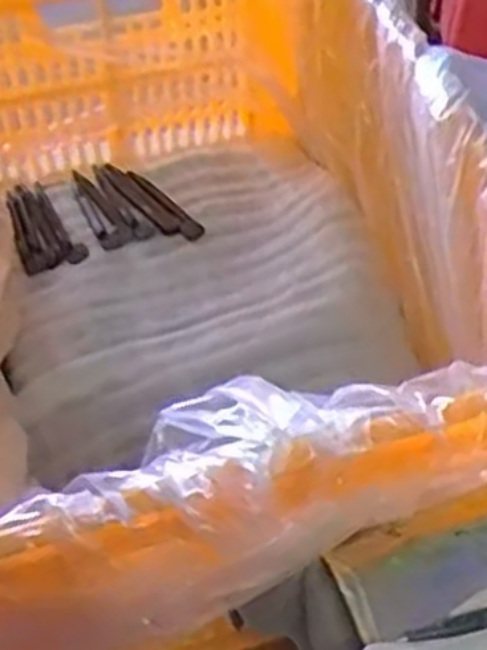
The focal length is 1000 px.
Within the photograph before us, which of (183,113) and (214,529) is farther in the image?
(183,113)

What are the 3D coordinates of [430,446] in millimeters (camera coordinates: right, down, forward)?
(87, 57, 459)

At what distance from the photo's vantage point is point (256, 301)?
711 millimetres

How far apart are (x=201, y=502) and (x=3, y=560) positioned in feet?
0.282

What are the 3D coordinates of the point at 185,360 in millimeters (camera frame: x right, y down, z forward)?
(-40, 25, 686)

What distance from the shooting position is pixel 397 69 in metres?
0.647

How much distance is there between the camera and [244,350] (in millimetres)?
673

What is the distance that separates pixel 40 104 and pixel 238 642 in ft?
1.406

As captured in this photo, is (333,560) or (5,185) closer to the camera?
(333,560)

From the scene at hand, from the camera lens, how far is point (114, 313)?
725mm

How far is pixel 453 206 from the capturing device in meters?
0.576

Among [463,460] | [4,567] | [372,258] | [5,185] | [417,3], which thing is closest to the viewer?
[4,567]

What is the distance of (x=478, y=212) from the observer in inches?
22.31

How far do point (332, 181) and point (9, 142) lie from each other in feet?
0.804

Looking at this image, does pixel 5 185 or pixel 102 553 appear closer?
pixel 102 553

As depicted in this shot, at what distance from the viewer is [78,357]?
2.289 ft

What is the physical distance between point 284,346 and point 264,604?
255 millimetres

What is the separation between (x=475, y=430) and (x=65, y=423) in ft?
1.012

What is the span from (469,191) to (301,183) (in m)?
0.253

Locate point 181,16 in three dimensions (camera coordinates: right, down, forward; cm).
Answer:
(-4.4, -21.7, 75.1)

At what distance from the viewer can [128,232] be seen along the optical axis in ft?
2.524

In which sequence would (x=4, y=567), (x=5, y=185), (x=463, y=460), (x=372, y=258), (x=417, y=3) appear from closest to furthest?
(x=4, y=567)
(x=463, y=460)
(x=372, y=258)
(x=5, y=185)
(x=417, y=3)

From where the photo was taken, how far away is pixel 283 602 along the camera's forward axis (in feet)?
1.454
